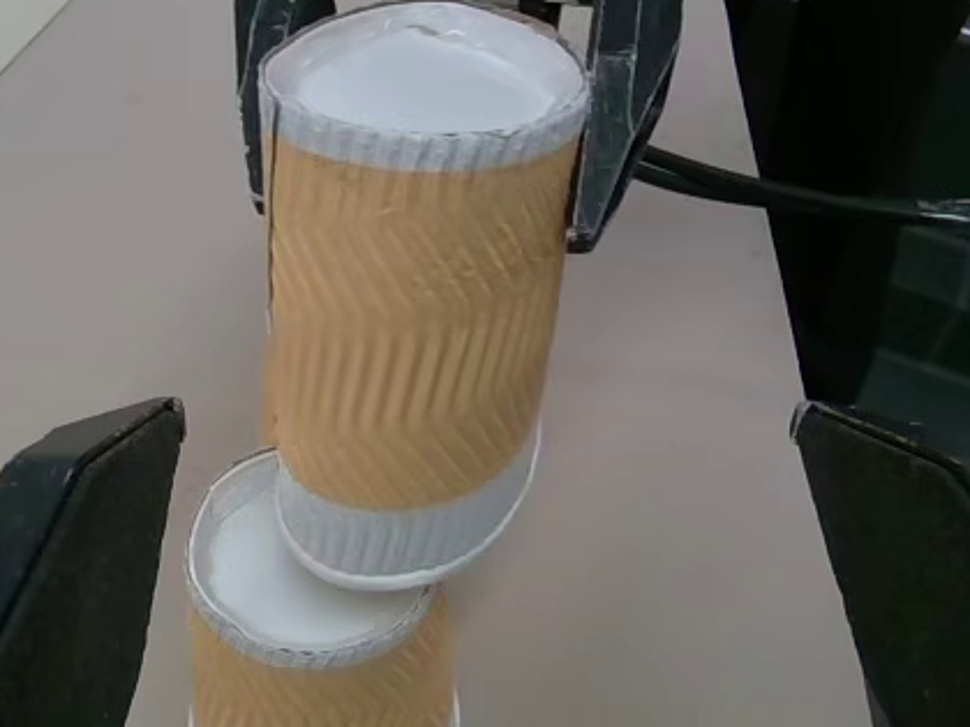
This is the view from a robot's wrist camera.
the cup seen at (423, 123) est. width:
1.8 in
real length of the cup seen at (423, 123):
3.8 in
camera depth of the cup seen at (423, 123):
5.0 in
